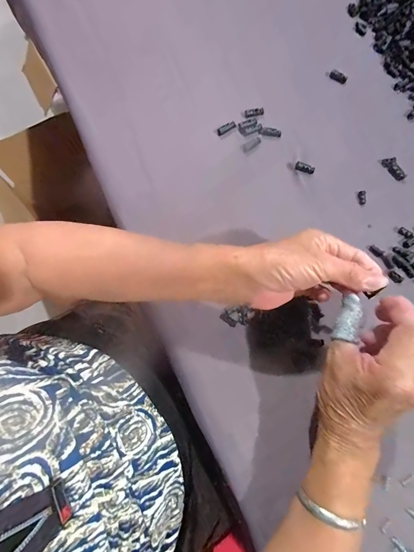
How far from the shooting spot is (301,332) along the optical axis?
33.9 centimetres

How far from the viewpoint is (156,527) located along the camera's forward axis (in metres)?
0.280

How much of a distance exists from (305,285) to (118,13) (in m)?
0.880

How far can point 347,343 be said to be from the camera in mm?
251

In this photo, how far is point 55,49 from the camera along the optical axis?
2.634 feet

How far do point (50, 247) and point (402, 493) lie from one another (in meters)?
0.414

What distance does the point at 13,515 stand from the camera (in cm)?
18.1

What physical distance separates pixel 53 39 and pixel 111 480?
3.191 feet

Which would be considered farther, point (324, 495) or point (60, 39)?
point (60, 39)

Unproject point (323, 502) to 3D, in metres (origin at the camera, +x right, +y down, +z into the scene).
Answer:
(0.095, 0.184, 0.241)

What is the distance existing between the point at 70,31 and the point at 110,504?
1.008 metres

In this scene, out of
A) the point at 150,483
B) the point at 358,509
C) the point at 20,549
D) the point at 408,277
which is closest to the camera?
the point at 20,549

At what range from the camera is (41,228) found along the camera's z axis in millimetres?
295

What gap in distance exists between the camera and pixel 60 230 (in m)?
0.294

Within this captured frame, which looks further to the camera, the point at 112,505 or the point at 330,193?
the point at 330,193

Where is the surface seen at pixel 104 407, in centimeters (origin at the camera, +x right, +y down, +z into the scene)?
(-10.0, 12.9, 29.6)

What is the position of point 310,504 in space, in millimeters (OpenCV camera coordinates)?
(85, 188, 244)

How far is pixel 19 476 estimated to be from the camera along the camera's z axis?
0.638 feet

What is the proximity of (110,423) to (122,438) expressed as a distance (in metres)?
0.018

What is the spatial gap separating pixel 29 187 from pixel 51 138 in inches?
5.92

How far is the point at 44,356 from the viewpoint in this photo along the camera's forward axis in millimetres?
321

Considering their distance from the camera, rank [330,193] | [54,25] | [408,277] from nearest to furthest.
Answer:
[408,277]
[330,193]
[54,25]

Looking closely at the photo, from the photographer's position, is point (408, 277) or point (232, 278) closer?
point (232, 278)
